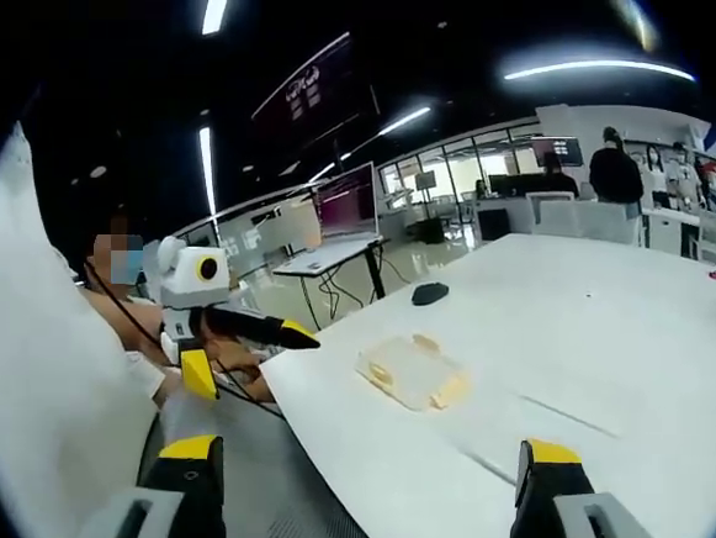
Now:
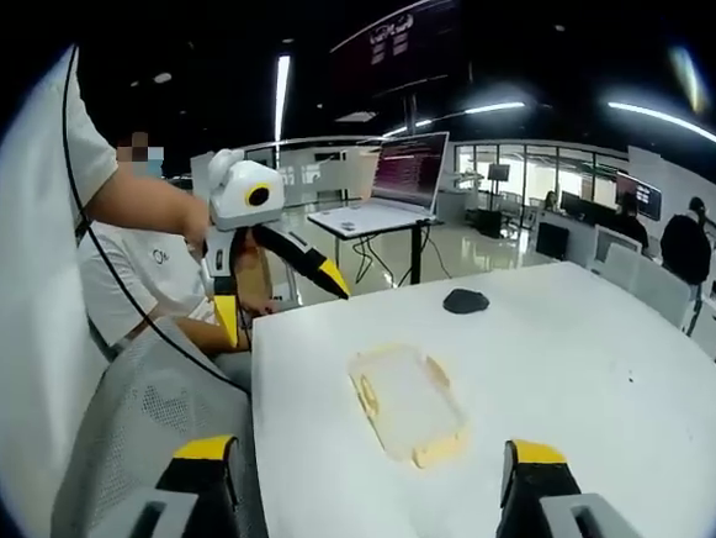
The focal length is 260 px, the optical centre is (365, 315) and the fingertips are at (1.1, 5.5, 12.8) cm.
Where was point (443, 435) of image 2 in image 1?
[448, 379]
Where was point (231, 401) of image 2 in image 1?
[274, 428]
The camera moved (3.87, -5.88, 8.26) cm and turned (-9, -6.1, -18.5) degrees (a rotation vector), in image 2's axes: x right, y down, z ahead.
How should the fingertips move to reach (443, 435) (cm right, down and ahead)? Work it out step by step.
Same point in image 1: (448, 379)
Lens distortion: too large to triangulate
Estimated depth ≈ 26.9 cm
Right of the camera ≈ 9.0 cm
Down from the camera ≈ 14.0 cm
Offset = (right, down, depth) − fingertips = (9.0, 14.0, 26.9) − (1.1, 5.5, 12.8) = (7.9, 8.5, 14.1) cm
Between the fingers? no
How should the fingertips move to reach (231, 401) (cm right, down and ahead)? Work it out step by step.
Same point in image 1: (274, 428)
Lens distortion: too large to triangulate
Estimated depth ≈ 29.2 cm
Right of the camera ≈ -17.5 cm
Down from the camera ≈ 11.2 cm
Offset = (right, down, depth) − fingertips = (-17.5, 11.2, 29.2) − (1.1, 5.5, 12.8) = (-18.6, 5.7, 16.4) cm
Between the fingers? no
